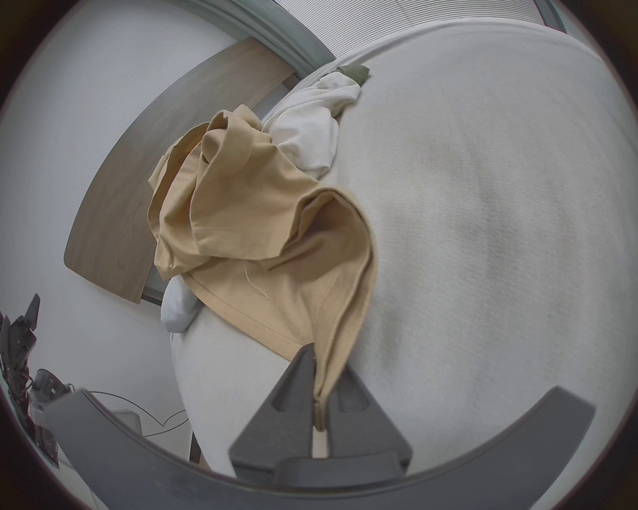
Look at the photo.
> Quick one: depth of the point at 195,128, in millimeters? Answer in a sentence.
The point at 195,128 appears at a camera distance of 152 mm.
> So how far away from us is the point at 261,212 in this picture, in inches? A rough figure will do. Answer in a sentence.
Looking through the camera, the point at 261,212 is about 5 in away.
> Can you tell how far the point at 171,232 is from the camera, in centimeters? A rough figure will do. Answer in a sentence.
In this image, the depth of the point at 171,232 is roughly 13 cm.
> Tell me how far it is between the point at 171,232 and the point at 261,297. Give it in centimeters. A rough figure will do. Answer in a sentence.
Taking depth into account, the point at 171,232 and the point at 261,297 are 11 cm apart.
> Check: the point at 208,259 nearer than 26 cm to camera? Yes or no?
yes
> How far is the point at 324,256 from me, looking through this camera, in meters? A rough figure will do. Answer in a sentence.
The point at 324,256 lies at roughly 0.10 m from the camera.
